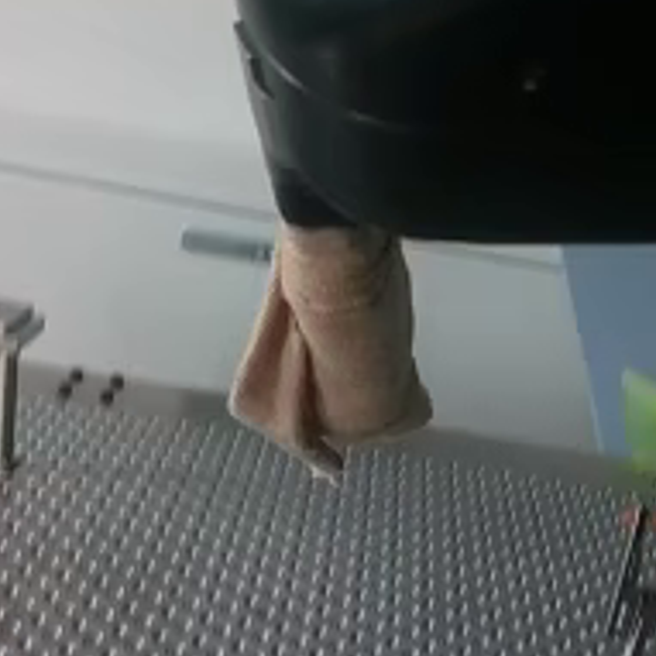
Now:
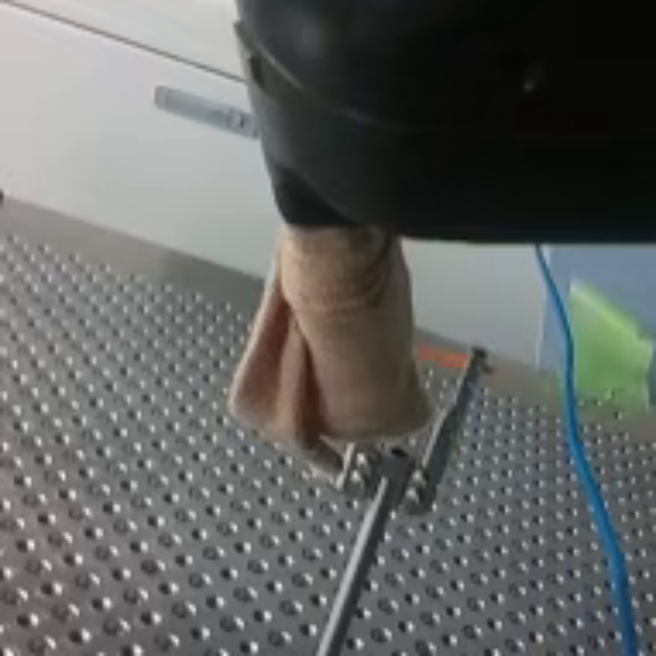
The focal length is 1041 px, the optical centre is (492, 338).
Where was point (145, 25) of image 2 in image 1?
[165, 178]
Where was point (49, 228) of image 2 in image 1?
[175, 403]
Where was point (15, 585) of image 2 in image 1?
out of view
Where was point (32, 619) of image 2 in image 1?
out of view
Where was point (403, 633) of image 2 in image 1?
out of view
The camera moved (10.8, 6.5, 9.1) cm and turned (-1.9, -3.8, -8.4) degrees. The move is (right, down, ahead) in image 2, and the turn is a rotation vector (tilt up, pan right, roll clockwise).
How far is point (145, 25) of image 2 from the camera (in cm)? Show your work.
In image 1: (165, 178)
Lens distortion: small
Without the rotation = (165, 178) rotated by (1.9, 3.8, 8.4) degrees = (266, 105)
Disparity in x = 266 - 145 = 121 px
Pixels from centre = 266 - 492 = -226 px
Depth = (focal length · move right - pixels from centre · move ahead) / disparity = (1041 · 10.8 - (-226) · 9.1) / 121 = (11242.8 - (-2056.6)) / 121 = 13299.4 / 121 = 109.9 cm
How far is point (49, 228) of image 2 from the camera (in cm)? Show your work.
In image 1: (175, 403)
Lens distortion: small
Without the rotation = (175, 403) rotated by (1.9, 3.8, 8.4) degrees = (246, 327)
Disparity in x = 246 - 49 = 197 px
Pixels from centre = 246 - 492 = -246 px
Depth = (focal length · move right - pixels from centre · move ahead) / disparity = (1041 · 10.8 - (-246) · 9.1) / 197 = (11242.8 - (-2238.6)) / 197 = 13481.4 / 197 = 68.4 cm
